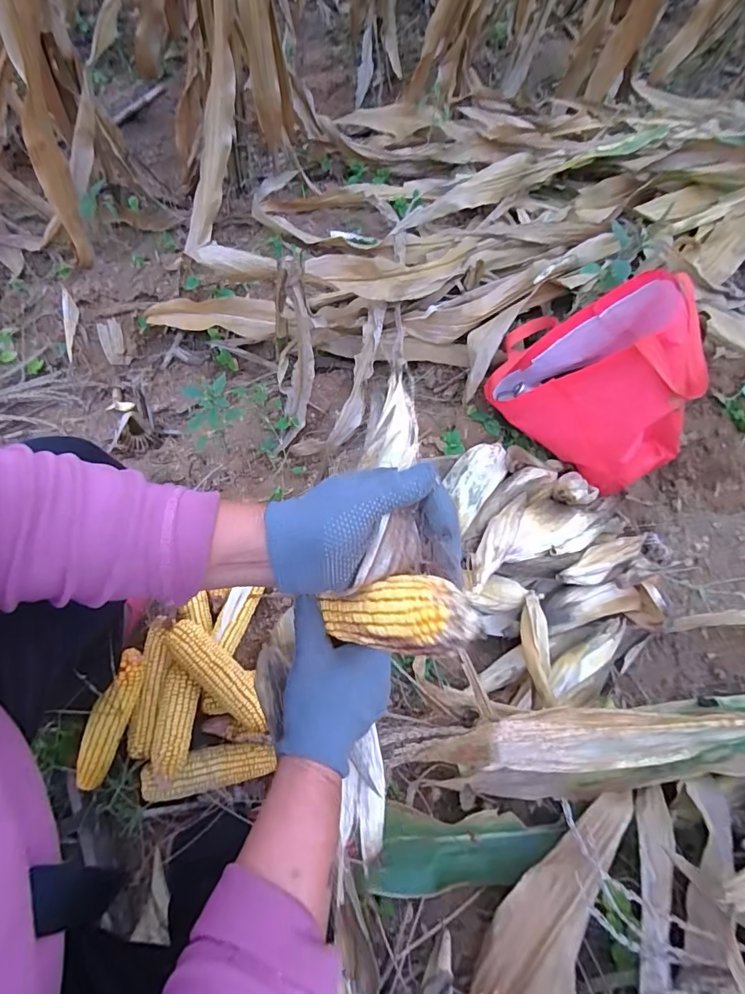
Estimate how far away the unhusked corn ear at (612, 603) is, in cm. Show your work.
Edge pixels: (544, 611), (666, 602)
True size ~ 18.9 cm
Apparent size = sqrt((666 - 544)**2 + (611 - 602)**2) = 122 px
Focal length ~ 460 px
Distance from the camera = focal length * true size / apparent size = 460 * 18.9 / 122 = 71.3 cm
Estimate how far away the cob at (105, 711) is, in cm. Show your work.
Edge pixels: (137, 649), (80, 790)
True size ~ 19.6 cm
Apparent size = sqrt((137 - 80)**2 + (790 - 649)**2) = 152 px
Distance from the camera = focal length * true size / apparent size = 460 * 19.6 / 152 = 59.3 cm
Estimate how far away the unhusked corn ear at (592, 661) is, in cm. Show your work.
Edge pixels: (549, 683), (626, 628)
True size ~ 13.3 cm
Apparent size = sqrt((626 - 549)**2 + (683 - 628)**2) = 95 px
Distance from the camera = focal length * true size / apparent size = 460 * 13.3 / 95 = 64.4 cm
